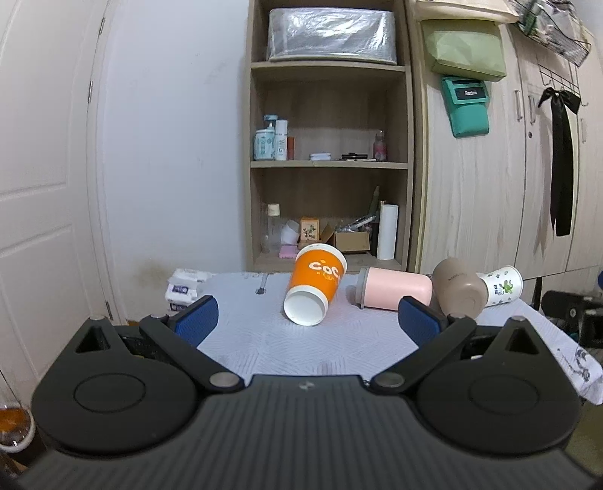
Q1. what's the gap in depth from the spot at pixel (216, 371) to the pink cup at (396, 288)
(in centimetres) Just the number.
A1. 32.7

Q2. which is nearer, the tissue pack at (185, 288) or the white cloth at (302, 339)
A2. white cloth

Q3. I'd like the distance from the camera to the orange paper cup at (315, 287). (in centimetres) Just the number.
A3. 36.8

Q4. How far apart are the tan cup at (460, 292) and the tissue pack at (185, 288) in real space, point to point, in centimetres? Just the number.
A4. 87.9

